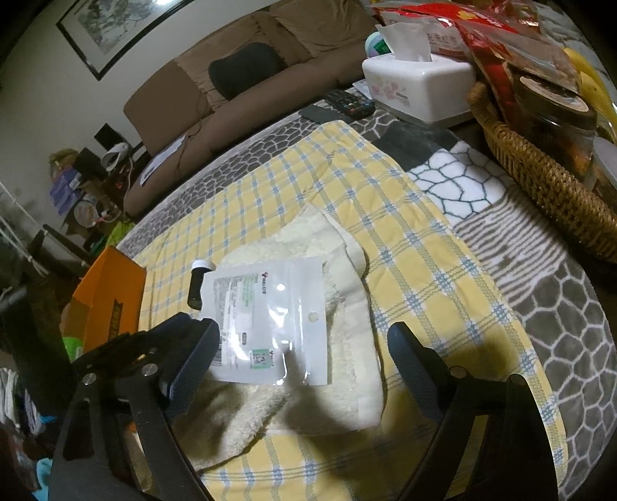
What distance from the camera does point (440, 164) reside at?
0.218 m

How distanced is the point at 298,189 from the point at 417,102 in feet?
0.653

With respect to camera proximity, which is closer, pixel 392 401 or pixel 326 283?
pixel 392 401

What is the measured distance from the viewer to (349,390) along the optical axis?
0.137 meters

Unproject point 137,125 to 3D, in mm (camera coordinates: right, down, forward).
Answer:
(-1141, -906, 1161)

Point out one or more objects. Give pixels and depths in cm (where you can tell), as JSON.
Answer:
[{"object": "bottle", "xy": [199, 283]}, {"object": "white tissue box", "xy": [420, 85], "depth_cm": 20.3}, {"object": "towel", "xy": [347, 293], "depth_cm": 17.2}, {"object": "bag", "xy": [270, 320], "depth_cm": 17.3}]

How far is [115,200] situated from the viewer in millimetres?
987

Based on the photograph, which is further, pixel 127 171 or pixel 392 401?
pixel 127 171

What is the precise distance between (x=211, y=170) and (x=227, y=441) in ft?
1.749

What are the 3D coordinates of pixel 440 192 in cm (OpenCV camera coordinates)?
(13.8, -6.4, 20.4)

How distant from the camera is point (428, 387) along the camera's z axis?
6.3cm

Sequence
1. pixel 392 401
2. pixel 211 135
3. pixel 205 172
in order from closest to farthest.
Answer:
1. pixel 392 401
2. pixel 205 172
3. pixel 211 135

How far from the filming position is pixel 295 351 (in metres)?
0.161

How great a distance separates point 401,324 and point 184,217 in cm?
43.5

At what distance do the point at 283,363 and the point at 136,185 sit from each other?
1273 mm

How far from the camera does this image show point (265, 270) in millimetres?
189

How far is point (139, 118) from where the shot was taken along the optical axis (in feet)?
3.720

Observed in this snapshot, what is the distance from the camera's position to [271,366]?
159 mm
